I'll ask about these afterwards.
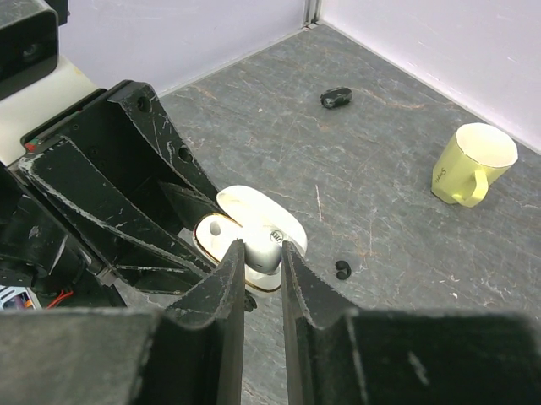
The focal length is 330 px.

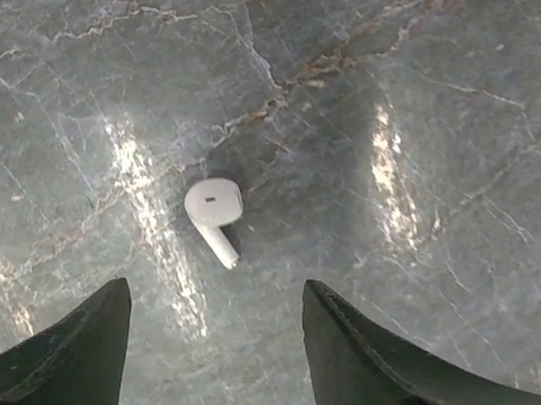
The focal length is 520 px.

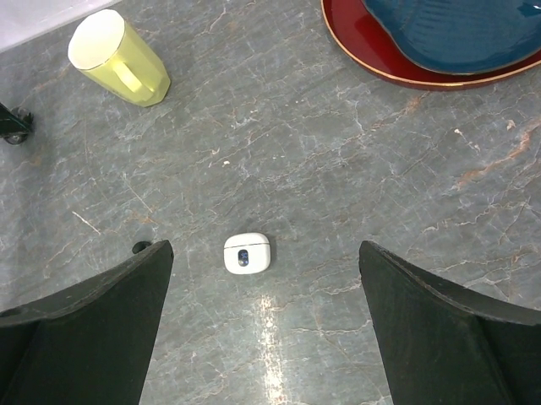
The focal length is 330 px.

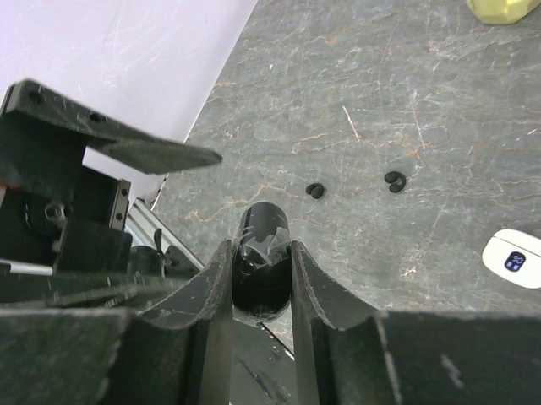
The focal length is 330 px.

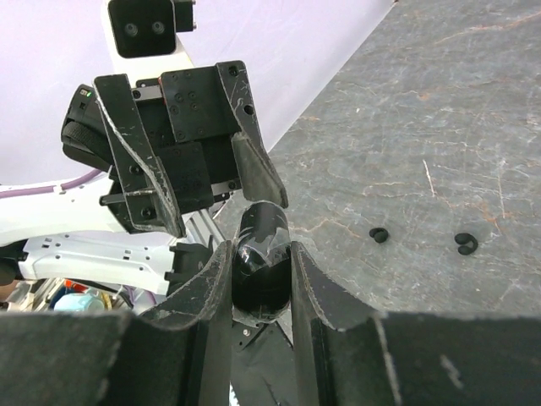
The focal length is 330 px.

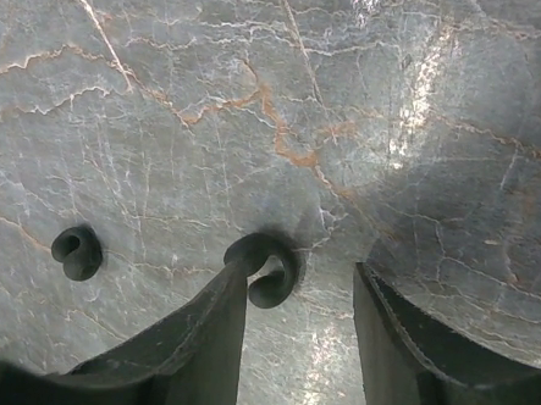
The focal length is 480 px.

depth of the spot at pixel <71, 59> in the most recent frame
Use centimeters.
About 20.3 cm

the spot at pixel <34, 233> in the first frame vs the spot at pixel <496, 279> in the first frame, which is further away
The spot at pixel <496, 279> in the first frame

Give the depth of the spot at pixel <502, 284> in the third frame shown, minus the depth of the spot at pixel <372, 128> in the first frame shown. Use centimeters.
-32.1 cm

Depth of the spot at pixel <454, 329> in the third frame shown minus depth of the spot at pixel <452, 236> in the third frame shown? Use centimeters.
About -25.0 cm

